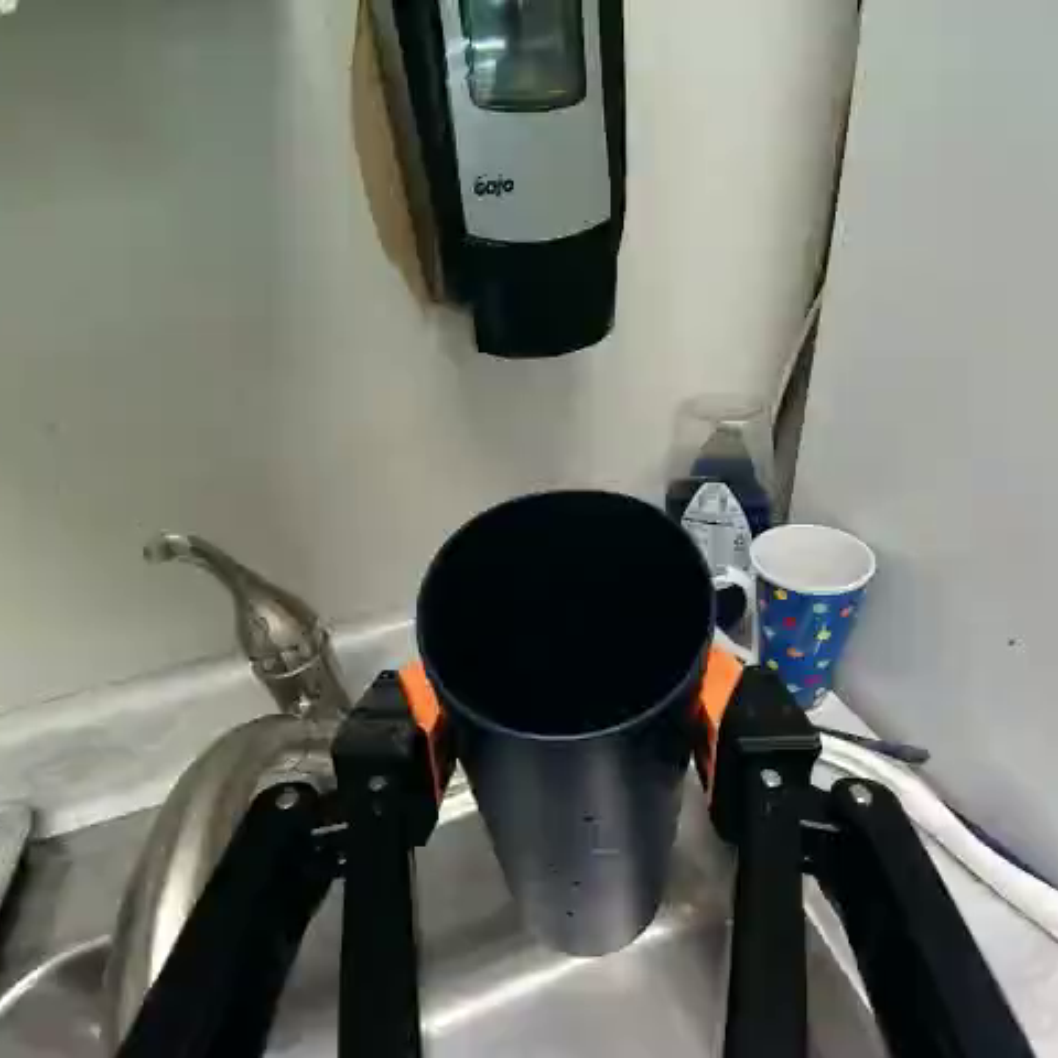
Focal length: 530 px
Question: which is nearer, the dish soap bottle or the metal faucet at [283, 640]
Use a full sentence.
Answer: Between the dish soap bottle and the metal faucet at [283, 640], the one closer to the camera is the metal faucet.

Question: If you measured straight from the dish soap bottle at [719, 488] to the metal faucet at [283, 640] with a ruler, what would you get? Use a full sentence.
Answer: The 3D distance between the dish soap bottle at [719, 488] and the metal faucet at [283, 640] comes to 32.3 centimeters.

